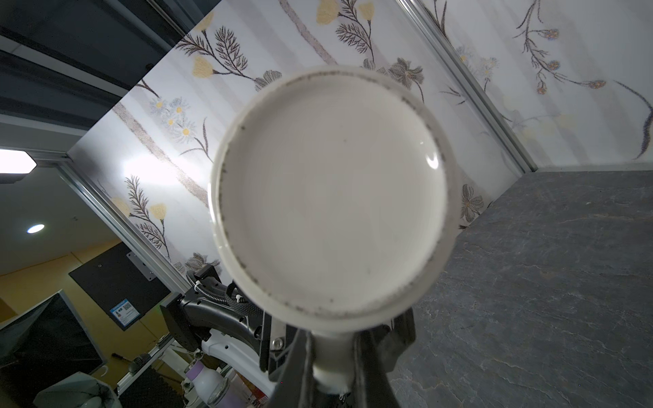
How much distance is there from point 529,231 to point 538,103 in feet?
1.010

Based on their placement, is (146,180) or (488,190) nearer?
(146,180)

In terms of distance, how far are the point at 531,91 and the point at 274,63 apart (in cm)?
68.7

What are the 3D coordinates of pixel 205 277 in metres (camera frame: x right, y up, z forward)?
(-0.230, -0.137, 0.411)

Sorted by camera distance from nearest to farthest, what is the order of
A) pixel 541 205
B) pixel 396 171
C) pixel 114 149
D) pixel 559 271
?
pixel 396 171 < pixel 559 271 < pixel 541 205 < pixel 114 149

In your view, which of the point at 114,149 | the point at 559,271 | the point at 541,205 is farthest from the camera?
the point at 114,149

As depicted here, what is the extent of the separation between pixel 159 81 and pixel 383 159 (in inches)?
33.60

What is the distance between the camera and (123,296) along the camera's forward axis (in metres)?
0.751

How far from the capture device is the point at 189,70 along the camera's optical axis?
26.46 inches

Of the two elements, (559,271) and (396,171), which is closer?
(396,171)

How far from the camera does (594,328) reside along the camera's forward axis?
320 millimetres

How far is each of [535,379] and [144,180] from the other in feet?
3.174

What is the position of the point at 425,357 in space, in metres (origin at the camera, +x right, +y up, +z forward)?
(0.186, -0.311, 0.473)

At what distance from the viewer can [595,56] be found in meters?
0.432

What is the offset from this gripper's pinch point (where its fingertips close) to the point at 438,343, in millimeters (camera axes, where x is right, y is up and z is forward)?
(217, -235, 381)

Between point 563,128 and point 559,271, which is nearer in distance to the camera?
point 559,271

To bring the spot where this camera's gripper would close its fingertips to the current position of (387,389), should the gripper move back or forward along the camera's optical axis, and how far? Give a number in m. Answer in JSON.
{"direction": "back", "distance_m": 0.034}

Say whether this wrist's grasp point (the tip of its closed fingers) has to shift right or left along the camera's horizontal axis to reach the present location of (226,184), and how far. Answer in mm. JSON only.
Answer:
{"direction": "left", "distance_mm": 29}

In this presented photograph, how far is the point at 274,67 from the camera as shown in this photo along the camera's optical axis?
685mm

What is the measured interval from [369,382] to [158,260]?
33.01 inches

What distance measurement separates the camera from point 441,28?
2.148 feet

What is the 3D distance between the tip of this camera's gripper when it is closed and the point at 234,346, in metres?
0.374

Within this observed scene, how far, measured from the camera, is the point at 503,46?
0.557 metres

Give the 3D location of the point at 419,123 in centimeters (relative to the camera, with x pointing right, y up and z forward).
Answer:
(2.4, 1.9, 6.5)

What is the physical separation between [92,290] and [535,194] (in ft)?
4.296

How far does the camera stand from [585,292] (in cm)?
36.1

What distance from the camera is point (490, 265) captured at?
53.1 centimetres
